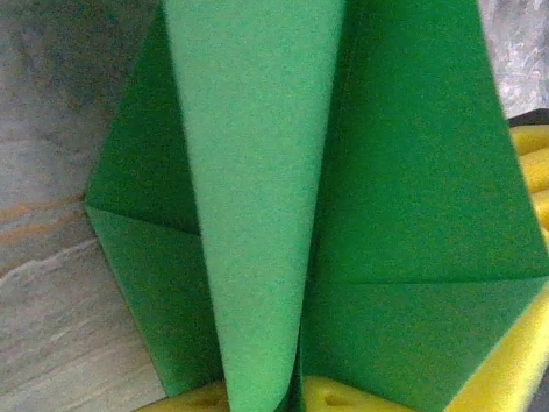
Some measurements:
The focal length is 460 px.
**Question:** How far back from the lens is the point at x=105, y=406? I need it in inches.
**Answer:** 2.7 inches.

**Question:** Estimate the distance from the camera to the point at x=261, y=264. I need it in inches.
**Answer:** 2.1 inches.

**Question:** Can you see whether the point at x=138, y=388 or the point at x=432, y=37 is farther from the camera?
**Answer:** The point at x=138, y=388.

**Question:** what depth is the point at x=123, y=343 at
I need it in inches.
**Answer:** 2.7 inches.

**Question:** How much distance separates the camera from the point at x=371, y=272? I need it in inches.
**Answer:** 2.6 inches.

**Question:** How far off is the point at x=384, y=263 from whoever took this picture? I need it in inches.
**Answer:** 2.5 inches.

**Question:** How far apart are the point at x=371, y=272 and the point at x=261, y=264 in real space, point to point? I need it in inches.
**Answer:** 0.8 inches.

